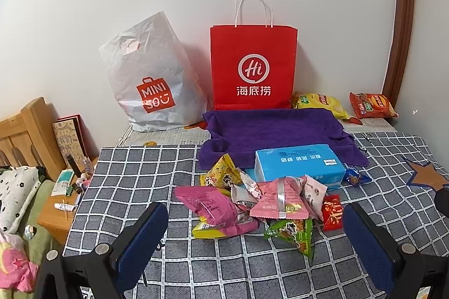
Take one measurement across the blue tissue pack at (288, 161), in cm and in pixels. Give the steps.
Actual span ≈ 16.8 cm
Edge pixels: (255, 158), (345, 168)
Apparent span = sqrt((345 - 255)^2 + (168 - 158)^2) = 91 px
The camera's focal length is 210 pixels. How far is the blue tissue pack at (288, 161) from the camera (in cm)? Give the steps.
Distance from the camera = focal length * actual span / apparent span = 210 * 16.8 / 91 = 38.8 cm
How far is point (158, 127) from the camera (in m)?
0.55
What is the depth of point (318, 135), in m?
0.54
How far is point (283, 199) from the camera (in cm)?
26.6
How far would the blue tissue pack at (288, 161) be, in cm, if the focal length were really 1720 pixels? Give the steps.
Distance from the camera = focal length * actual span / apparent span = 1720 * 16.8 / 91 = 317.5 cm
